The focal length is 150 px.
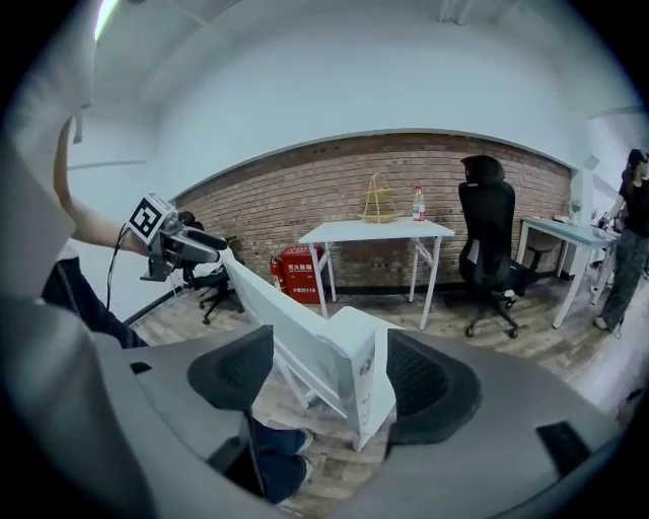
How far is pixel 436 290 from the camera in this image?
1.298 metres

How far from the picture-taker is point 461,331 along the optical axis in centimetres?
83.4

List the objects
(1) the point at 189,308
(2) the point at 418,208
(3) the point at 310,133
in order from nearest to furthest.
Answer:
(2) the point at 418,208 → (3) the point at 310,133 → (1) the point at 189,308

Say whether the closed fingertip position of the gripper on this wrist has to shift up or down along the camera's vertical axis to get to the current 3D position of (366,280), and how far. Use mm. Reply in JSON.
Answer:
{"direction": "down", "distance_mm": 197}

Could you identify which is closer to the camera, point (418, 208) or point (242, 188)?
point (418, 208)

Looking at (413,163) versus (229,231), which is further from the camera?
(229,231)

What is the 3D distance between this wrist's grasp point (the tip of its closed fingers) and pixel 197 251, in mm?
248

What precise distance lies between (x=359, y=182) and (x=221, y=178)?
4.901 ft

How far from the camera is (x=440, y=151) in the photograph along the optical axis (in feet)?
3.036

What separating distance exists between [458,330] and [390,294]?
0.681 metres

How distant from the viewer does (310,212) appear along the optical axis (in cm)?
135.3

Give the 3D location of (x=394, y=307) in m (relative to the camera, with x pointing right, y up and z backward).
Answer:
(0.605, -0.466, -1.244)

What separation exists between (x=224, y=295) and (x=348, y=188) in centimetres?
177.8

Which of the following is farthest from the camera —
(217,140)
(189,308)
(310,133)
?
(189,308)

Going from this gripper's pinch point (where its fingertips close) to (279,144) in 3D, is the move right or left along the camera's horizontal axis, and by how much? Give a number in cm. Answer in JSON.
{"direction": "left", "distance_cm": 37.2}

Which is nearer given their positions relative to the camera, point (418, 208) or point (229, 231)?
point (418, 208)

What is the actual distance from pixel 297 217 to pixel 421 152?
1.195 m

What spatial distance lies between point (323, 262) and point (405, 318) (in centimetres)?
79.8

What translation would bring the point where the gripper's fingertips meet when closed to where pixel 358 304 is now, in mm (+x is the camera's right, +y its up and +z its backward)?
(311, -414, -1270)

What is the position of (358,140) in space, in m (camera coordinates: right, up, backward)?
(0.261, 0.914, -1.056)

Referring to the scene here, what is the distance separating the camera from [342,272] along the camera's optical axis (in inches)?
58.23

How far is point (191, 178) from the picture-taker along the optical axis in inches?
54.66

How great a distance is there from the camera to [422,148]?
0.959 m

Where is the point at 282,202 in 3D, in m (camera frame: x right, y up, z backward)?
(-0.408, 0.492, -1.381)

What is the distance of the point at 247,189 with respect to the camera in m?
1.413

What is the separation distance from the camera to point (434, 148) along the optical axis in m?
0.931

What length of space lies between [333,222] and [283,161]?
0.722 meters
